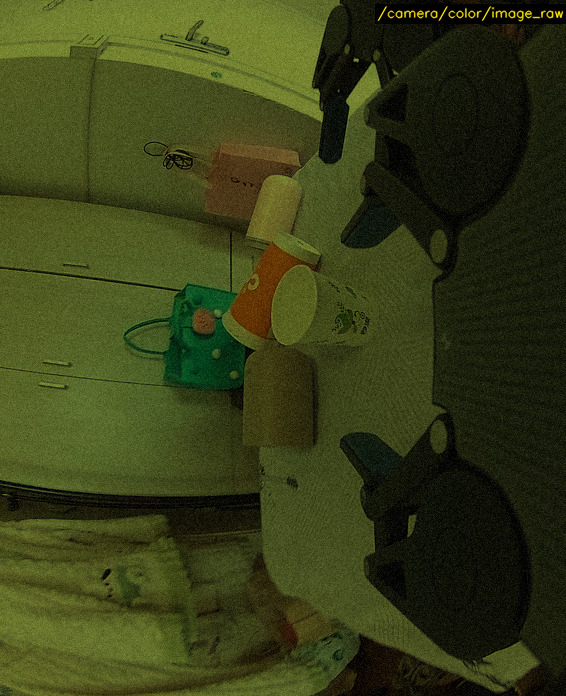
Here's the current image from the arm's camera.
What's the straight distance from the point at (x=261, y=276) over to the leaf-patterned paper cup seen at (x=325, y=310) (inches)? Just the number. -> 6.0
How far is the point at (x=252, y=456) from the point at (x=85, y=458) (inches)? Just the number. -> 21.7
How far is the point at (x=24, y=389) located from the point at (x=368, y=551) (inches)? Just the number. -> 39.6
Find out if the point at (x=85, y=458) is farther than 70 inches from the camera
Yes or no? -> no
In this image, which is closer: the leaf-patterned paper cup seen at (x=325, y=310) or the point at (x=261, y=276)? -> leaf-patterned paper cup seen at (x=325, y=310)
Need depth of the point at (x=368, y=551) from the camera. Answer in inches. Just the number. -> 9.5
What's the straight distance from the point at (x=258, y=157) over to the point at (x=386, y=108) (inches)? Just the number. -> 37.2
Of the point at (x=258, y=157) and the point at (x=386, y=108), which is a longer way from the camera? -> point at (x=258, y=157)
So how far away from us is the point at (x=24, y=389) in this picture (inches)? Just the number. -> 30.8
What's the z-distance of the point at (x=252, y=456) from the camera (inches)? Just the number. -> 41.8
